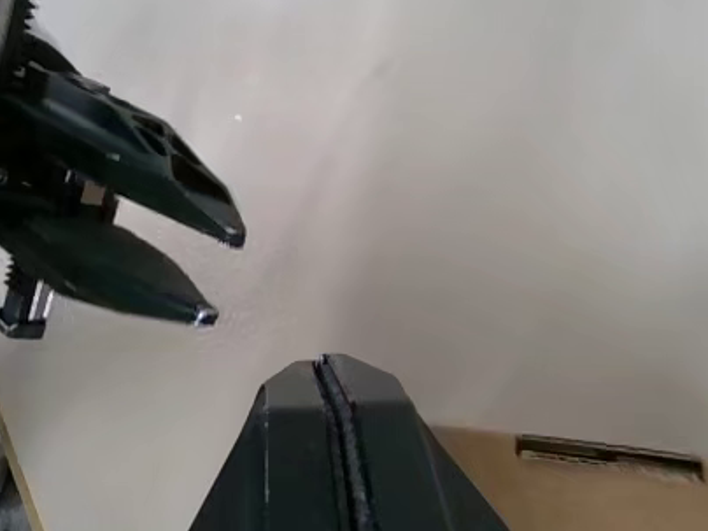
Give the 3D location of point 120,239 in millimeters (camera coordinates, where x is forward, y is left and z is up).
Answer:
(170, 59, 7)

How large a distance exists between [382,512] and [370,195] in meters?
0.21

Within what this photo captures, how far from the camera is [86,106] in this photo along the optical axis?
155 millimetres

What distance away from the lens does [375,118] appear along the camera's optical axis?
0.899 ft

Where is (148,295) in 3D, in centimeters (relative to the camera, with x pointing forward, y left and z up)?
(14.9, 4.5, -0.6)

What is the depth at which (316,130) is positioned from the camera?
28.4cm

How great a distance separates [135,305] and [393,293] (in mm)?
114

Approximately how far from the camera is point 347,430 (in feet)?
0.23

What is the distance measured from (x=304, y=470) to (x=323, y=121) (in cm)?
23.2

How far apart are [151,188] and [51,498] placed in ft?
0.58

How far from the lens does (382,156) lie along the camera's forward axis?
267mm

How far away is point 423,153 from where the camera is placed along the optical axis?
0.855 feet

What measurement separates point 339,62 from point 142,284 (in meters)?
0.17

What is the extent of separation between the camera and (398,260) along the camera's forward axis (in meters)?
0.25

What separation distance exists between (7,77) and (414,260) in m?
0.14

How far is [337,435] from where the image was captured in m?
0.07

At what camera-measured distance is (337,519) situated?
60mm

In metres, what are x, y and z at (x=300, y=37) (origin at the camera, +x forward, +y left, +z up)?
(0.303, 0.024, 0.097)
